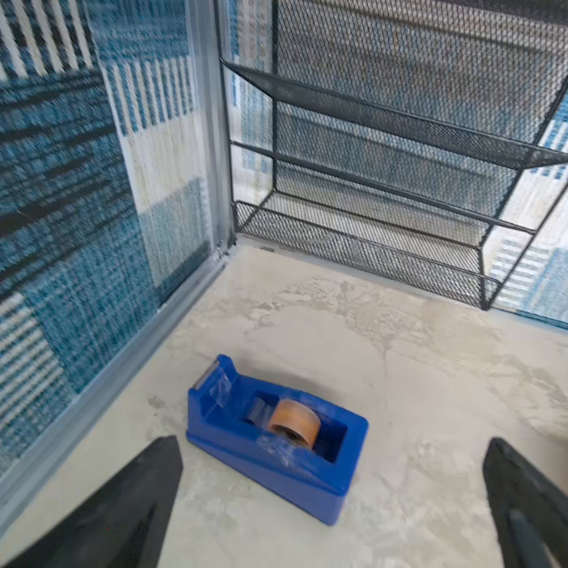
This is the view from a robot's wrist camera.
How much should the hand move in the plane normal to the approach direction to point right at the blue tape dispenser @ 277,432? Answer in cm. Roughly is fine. left 4cm and down 12cm
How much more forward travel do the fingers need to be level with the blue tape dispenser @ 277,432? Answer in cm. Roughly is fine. 11cm
